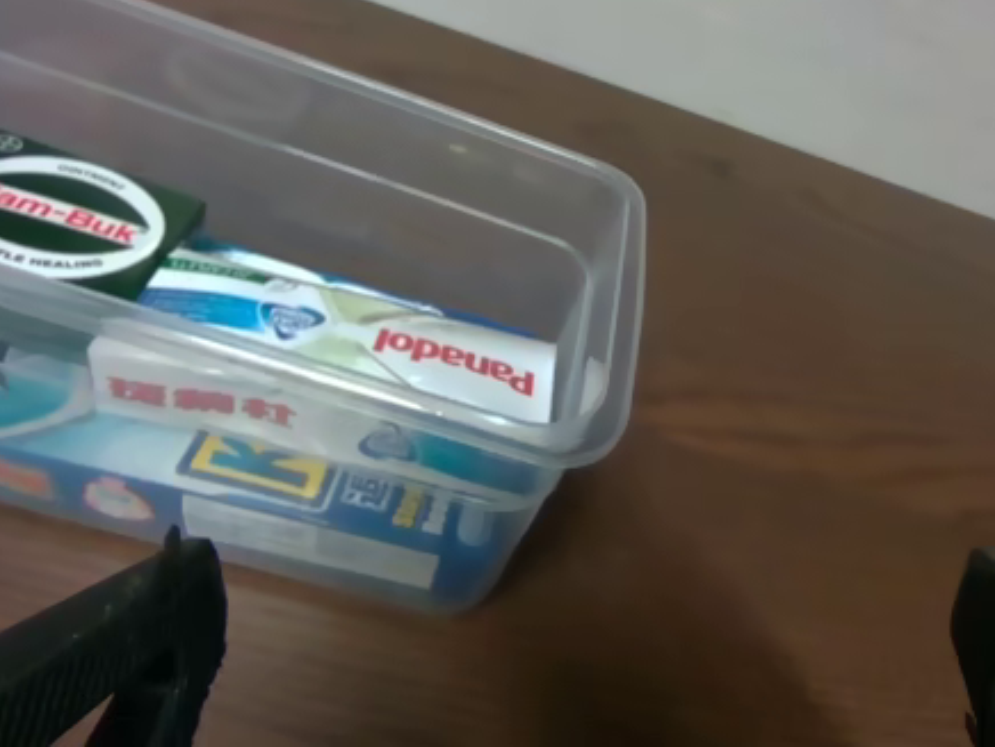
How far am I from the green ointment box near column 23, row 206, measured at the fingertips in inches? No need to be exact.
=> 8
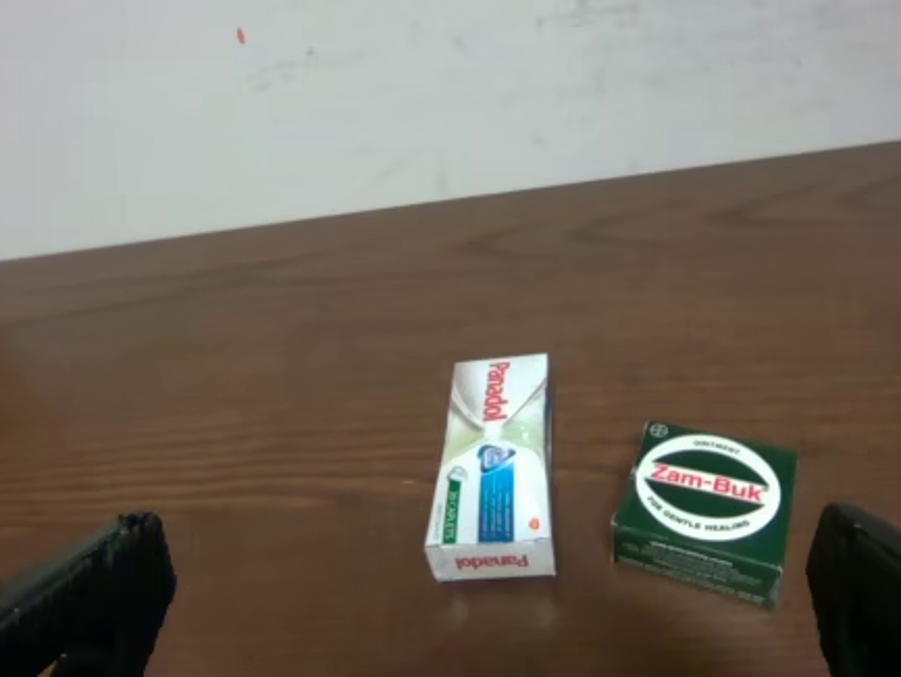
How far am I from the white Panadol box near column 490, row 530, measured at the fingertips in inches? No need to be exact.
=> 7
